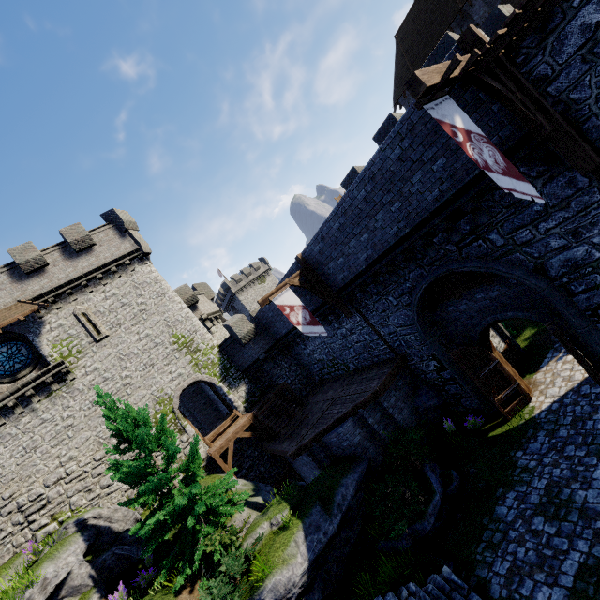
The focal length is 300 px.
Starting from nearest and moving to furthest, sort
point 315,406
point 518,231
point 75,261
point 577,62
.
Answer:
1. point 577,62
2. point 518,231
3. point 315,406
4. point 75,261

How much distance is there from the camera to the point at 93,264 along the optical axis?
20.7 meters

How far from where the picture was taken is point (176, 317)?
2183cm

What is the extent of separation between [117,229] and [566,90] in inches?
979

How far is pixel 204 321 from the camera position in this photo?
88.0 ft

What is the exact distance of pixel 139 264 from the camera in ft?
72.9

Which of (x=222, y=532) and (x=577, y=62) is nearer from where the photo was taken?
(x=577, y=62)

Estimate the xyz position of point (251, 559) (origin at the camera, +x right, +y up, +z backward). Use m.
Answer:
(-1.55, -8.32, -9.62)

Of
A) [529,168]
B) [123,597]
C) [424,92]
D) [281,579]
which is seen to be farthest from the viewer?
[123,597]

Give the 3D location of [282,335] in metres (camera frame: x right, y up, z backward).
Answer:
(-1.23, -2.49, -21.23)

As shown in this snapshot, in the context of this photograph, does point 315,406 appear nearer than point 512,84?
No

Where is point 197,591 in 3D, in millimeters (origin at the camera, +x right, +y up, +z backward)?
(-3419, -9696, -9992)

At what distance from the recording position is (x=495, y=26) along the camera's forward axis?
878 centimetres

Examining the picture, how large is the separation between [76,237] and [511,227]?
24432 mm

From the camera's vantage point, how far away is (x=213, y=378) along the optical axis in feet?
69.2

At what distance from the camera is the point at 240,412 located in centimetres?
2084

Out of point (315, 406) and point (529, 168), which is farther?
point (315, 406)

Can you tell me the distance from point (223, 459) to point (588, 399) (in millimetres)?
18165

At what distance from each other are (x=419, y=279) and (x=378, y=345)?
503cm

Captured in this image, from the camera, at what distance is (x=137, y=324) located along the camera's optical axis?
2067 cm

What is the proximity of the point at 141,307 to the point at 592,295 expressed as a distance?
23.2 m

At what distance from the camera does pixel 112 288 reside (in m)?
20.9

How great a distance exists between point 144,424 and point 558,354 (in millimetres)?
17866
